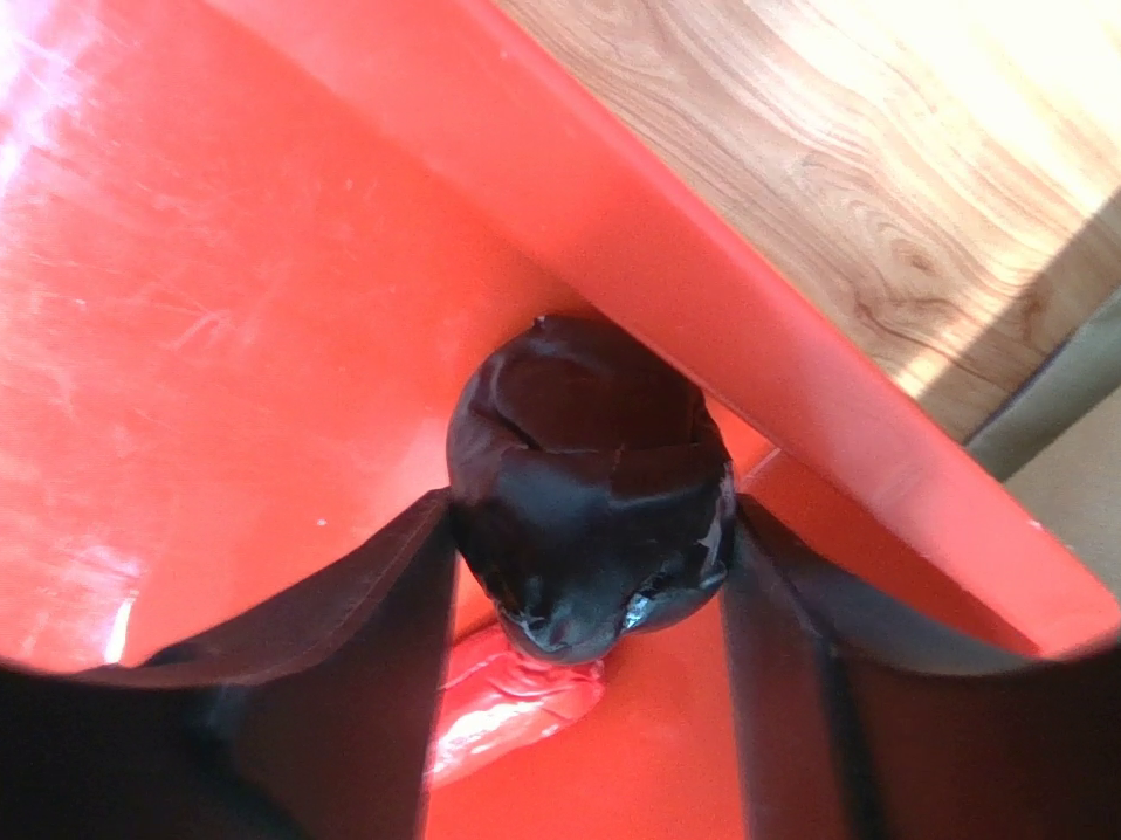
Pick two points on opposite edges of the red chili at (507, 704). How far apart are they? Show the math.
Actual size ≈ 3.3 cm
Opposite edges: (473, 632), (527, 746)
Size in the image = √((527 - 473)² + (746 - 632)²) = 126 px
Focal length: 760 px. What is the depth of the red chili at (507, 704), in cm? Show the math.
Depth = focal length × actual size / size in the image = 760 × 3.3 / 126 = 19.9 cm
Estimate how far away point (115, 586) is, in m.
0.178
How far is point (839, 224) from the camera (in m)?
0.160
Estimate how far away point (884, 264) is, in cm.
16.8
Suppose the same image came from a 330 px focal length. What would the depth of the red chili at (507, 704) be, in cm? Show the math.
Depth = focal length × actual size / size in the image = 330 × 3.3 / 126 = 8.6 cm
